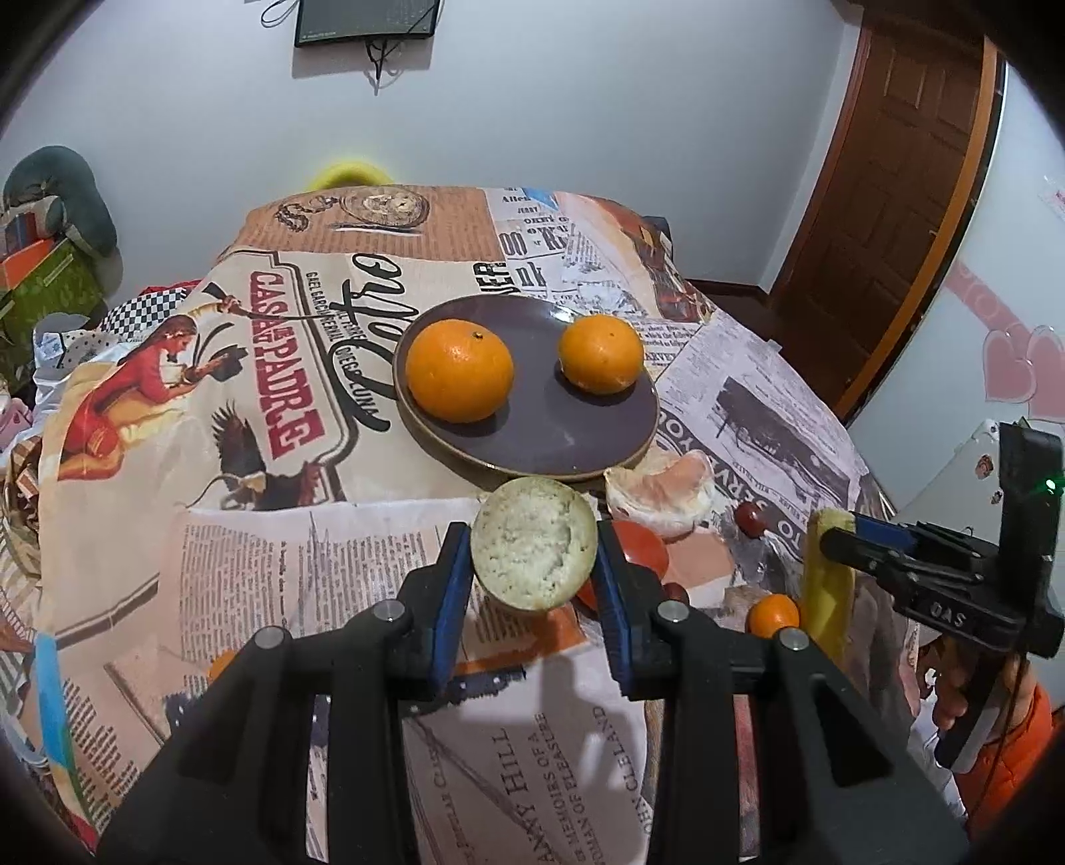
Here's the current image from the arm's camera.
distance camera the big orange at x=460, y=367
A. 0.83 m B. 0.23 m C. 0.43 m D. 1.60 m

B

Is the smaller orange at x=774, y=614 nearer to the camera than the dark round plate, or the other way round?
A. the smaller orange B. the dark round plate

A

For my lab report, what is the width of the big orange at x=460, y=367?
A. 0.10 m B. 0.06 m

B

